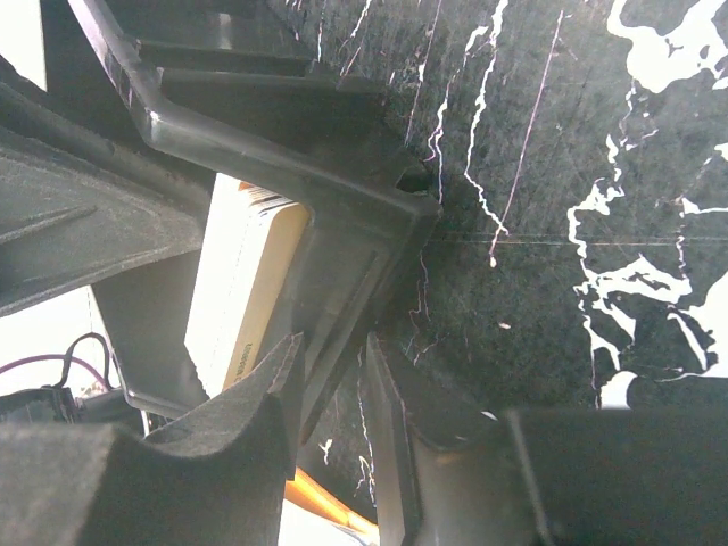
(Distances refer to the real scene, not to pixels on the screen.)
What's the as-the-crow-flies distance from pixel (224, 403) to pixel (647, 54)? 10.6 cm
Pixel (178, 386) farther than pixel (224, 403) by? 9.1 cm
Would pixel (539, 189) be farther from the viewpoint than pixel (714, 96)? True or false? true
